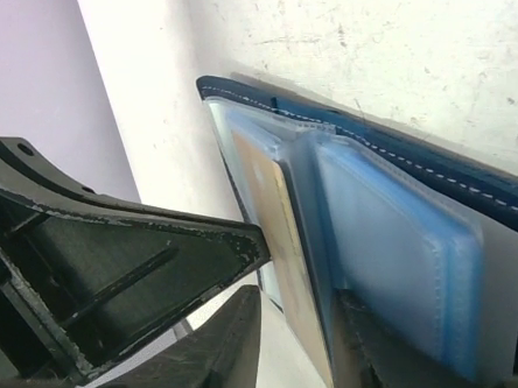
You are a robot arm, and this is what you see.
Query: Tell the distance of the fingers tips to the wallet located at (399, 224).
Result: approximately 5.3 cm
